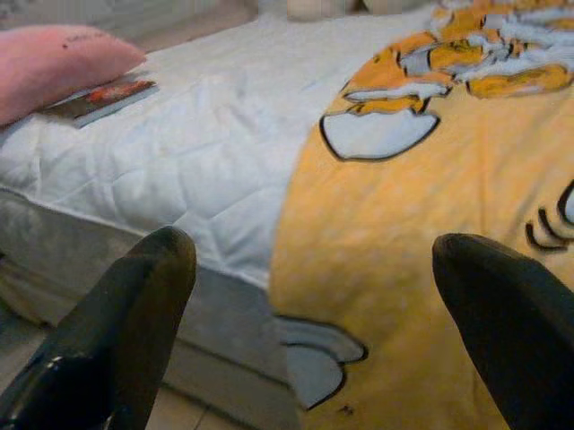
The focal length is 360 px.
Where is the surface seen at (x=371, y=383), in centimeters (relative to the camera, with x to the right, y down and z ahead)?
(8.6, 16.8, 36.2)

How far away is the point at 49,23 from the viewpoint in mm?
943

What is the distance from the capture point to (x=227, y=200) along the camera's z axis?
421 millimetres

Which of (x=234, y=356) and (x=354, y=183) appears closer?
(x=354, y=183)

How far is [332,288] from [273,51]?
752 mm

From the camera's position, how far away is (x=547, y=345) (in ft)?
0.207

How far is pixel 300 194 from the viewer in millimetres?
386

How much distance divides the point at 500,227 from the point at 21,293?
1.100 m

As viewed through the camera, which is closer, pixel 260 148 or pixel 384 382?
pixel 384 382

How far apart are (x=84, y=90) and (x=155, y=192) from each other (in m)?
0.496

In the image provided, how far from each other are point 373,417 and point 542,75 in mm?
464

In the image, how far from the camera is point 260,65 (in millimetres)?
808

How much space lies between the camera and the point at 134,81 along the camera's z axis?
0.855 m

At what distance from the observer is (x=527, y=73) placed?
484 millimetres

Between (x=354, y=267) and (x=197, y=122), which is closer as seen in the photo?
(x=354, y=267)

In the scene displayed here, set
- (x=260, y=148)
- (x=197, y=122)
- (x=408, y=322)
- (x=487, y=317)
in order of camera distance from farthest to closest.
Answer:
(x=197, y=122)
(x=260, y=148)
(x=408, y=322)
(x=487, y=317)

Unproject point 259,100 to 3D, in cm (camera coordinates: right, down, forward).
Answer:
(-4.1, -18.5, 59.6)

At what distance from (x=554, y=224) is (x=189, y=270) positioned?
11.41 inches

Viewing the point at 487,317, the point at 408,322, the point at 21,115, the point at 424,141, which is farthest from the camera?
the point at 21,115

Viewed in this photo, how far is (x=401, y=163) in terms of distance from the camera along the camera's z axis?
363mm

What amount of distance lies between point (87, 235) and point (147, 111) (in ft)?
0.738

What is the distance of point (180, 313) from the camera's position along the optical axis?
0.092 m

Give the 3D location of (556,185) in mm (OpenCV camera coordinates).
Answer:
(217, -23, 291)
